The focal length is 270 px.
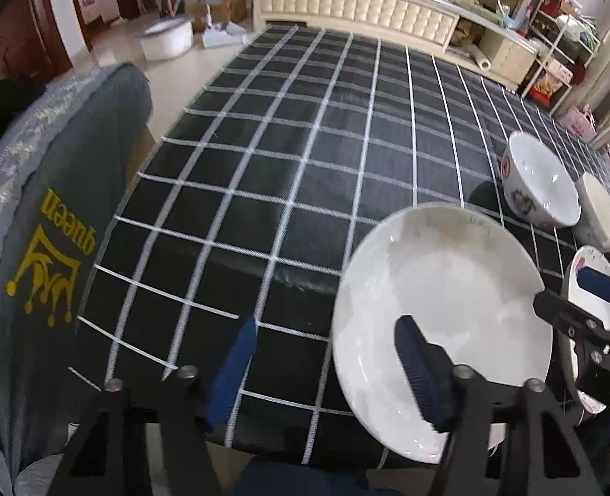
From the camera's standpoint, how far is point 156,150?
227mm

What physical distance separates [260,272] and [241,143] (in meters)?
0.128

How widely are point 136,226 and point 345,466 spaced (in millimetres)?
240

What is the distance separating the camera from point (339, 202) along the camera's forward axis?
0.210 meters

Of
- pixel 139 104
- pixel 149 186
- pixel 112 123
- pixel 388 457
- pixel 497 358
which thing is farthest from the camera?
pixel 139 104

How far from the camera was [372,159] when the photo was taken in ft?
0.761

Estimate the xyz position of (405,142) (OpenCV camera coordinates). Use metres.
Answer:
(0.101, -0.108, 0.245)

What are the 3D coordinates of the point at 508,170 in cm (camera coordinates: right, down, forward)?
(19.0, -7.4, 19.1)

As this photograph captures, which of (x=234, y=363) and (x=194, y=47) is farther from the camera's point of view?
(x=194, y=47)

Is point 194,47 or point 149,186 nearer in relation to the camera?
point 149,186

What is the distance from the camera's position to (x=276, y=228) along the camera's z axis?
198mm

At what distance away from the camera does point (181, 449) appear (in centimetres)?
4.5

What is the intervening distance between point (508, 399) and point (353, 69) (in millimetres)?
381

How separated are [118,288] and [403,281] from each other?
0.703 ft

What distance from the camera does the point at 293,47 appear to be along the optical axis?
0.323 meters

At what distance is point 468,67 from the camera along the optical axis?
1.141 meters

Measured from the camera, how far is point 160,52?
99.8cm

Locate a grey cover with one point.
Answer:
(58, 226)
